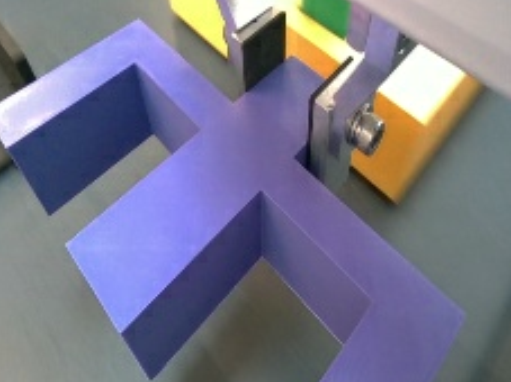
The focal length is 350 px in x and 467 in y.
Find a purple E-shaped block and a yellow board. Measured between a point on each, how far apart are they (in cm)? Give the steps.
Purple E-shaped block: pixel (235, 192), depth: about 12.0 cm
Yellow board: pixel (426, 95), depth: about 18.4 cm
Gap in the image plane: about 10.3 cm
Depth gap = 18.4 - 12.0 = 6.4 cm
Distance = sqrt(gap in the image plane^2 + depth gap^2) = sqrt(10.3^2 + 6.4^2) = 12.1 cm
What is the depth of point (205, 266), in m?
0.115
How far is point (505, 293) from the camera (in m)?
0.195
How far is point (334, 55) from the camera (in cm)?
19.9
